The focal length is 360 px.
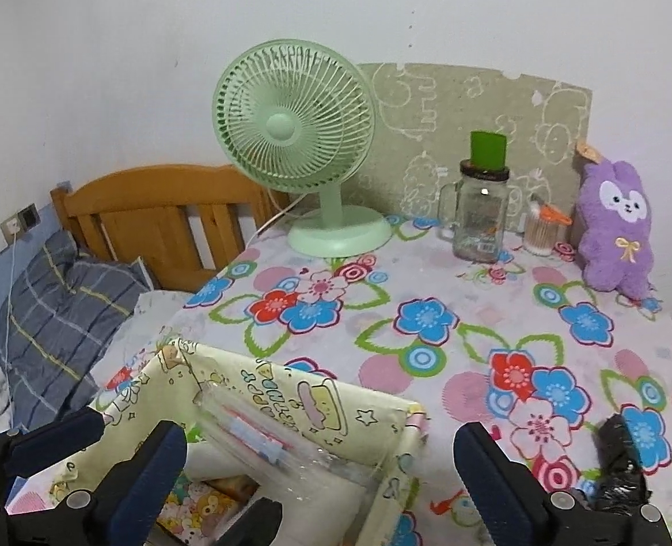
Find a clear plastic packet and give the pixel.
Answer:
(276, 452)

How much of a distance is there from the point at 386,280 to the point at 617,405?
1.095 ft

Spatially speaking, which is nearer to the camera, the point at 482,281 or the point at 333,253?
the point at 482,281

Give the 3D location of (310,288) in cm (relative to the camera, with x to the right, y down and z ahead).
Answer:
(-3.4, 2.1, 47.6)

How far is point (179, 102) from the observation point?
68.7 centimetres

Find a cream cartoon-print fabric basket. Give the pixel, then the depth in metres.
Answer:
[311, 394], 0.216 metres

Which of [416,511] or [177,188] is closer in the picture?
[416,511]

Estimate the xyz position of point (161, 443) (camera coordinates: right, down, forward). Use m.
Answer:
(-0.052, 0.049, 0.087)

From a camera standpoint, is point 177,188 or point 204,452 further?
point 177,188

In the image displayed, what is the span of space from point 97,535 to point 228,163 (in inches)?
30.26

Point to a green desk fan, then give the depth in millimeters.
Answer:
(293,124), 402 millimeters

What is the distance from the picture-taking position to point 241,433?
0.204m

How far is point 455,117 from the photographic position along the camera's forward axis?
536 mm

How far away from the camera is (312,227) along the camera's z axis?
591 mm

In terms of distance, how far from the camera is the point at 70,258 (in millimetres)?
973

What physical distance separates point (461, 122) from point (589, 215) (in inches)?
9.98

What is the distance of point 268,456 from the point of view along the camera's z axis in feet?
0.636

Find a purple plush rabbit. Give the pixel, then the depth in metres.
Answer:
(616, 227), 0.399 metres

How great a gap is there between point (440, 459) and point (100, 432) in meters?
0.247

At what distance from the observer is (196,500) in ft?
0.653

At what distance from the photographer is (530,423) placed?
0.264 metres
